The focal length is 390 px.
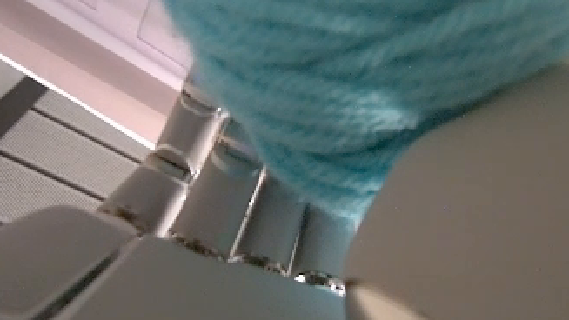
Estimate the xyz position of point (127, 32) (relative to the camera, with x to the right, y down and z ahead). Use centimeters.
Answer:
(-21.6, -16.4, 55.5)

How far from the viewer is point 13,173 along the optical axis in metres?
1.207

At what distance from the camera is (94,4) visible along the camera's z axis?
53.8cm

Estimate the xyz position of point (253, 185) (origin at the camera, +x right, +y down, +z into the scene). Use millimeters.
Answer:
(-8, 7, 106)

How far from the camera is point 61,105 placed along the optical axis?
4.694 ft

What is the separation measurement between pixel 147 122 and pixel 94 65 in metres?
0.106

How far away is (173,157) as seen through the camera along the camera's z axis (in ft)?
0.351

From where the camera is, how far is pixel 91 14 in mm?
548

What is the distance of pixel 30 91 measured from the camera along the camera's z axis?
1395 mm

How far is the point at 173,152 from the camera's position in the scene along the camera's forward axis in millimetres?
107

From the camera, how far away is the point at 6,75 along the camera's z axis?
1.272 meters

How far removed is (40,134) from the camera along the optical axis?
4.358 ft

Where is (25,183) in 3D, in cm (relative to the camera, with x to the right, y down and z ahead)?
(-77.5, 6.7, 120.7)
